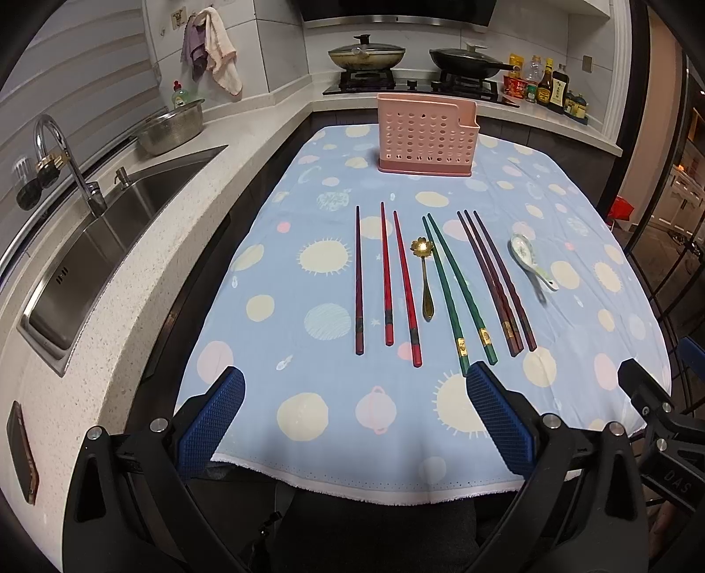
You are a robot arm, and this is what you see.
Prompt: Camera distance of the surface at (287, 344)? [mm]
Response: 263 mm

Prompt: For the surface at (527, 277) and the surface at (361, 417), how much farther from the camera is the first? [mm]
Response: 86 mm

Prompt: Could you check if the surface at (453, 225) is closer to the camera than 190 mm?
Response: no

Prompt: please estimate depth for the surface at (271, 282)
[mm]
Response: 316 mm

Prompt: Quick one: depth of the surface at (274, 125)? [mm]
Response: 577 mm

